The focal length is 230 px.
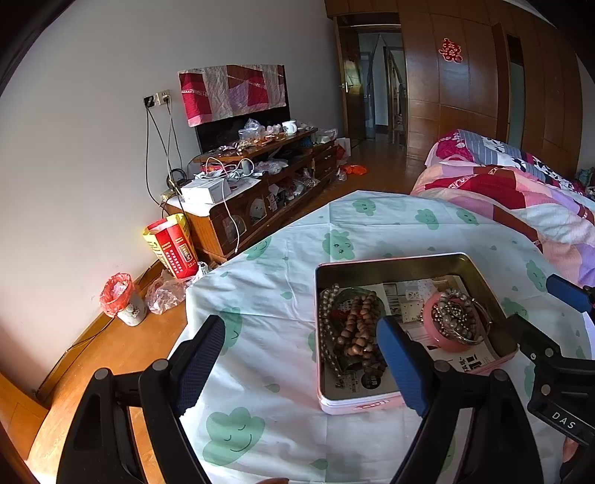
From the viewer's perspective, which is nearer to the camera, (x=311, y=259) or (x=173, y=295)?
(x=311, y=259)

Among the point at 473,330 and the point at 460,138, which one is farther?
the point at 460,138

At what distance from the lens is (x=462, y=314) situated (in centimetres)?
19.7

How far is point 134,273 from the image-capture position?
112.0cm

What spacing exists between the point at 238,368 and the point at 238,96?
5.019 feet

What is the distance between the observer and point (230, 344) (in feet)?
0.712

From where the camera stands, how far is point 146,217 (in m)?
1.108

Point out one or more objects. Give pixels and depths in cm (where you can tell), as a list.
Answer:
- red bin (119, 294): 87.5 cm
- pink round dish (452, 337): 18.8 cm
- grey pearl strand (327, 328)
- pink tin box (357, 404): 14.0 cm
- cluttered TV cabinet (257, 194): 123.2 cm

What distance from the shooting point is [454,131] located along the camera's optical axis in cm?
130.2

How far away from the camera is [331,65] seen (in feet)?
6.808

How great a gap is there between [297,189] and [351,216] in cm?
130.1

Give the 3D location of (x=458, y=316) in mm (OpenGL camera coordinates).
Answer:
(168, -63, -194)

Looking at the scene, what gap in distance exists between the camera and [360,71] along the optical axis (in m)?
2.675

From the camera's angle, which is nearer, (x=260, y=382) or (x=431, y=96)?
(x=260, y=382)

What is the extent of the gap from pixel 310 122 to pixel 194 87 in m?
1.461

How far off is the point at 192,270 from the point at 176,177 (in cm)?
57.7

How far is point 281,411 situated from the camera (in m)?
0.164

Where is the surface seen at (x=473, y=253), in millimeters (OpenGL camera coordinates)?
(278, 5, -290)
